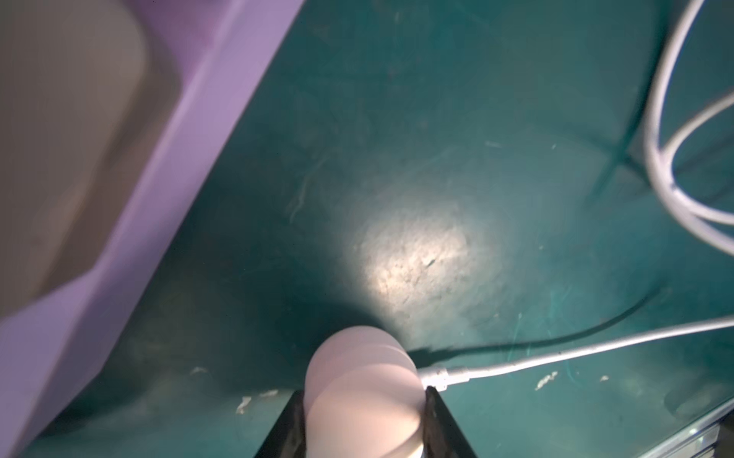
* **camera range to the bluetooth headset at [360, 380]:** 0.08 m
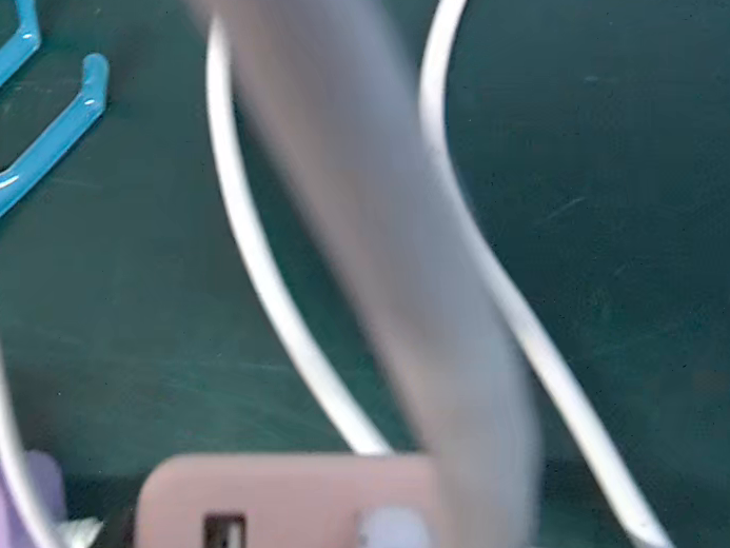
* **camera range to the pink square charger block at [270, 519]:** 0.09 m
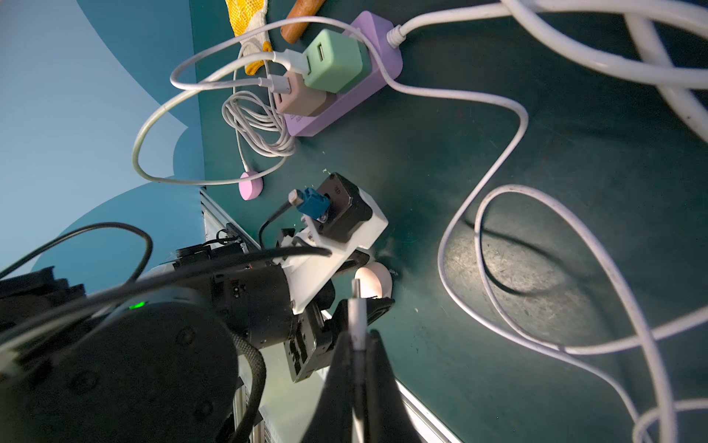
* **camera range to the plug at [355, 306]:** 0.09 m
